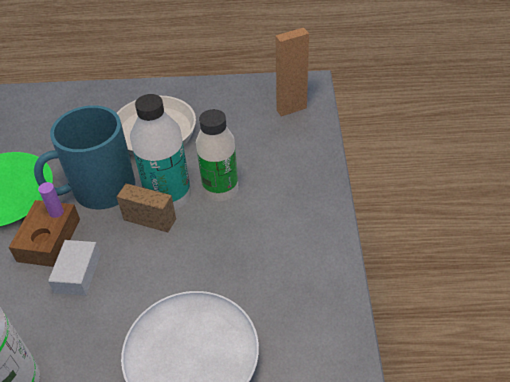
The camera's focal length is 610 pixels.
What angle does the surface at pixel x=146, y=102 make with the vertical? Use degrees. Approximately 90 deg
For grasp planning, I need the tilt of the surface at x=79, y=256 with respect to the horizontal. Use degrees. Approximately 0 deg
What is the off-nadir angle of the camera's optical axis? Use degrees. Approximately 43 deg
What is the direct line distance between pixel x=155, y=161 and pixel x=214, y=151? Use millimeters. Approximately 67 mm
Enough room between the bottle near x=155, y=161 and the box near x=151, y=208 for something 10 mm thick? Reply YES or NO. NO
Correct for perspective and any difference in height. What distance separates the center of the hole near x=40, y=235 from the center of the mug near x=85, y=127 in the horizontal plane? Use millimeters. Approximately 113 mm
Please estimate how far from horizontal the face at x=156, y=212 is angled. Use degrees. Approximately 90 deg
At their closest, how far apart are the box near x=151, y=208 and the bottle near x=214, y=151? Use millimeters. Approximately 49 mm
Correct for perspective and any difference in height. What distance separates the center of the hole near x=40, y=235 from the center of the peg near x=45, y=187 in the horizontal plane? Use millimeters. Approximately 36 mm
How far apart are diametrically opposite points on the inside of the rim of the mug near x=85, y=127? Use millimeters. Approximately 73 mm
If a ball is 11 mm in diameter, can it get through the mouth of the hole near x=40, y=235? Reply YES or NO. YES
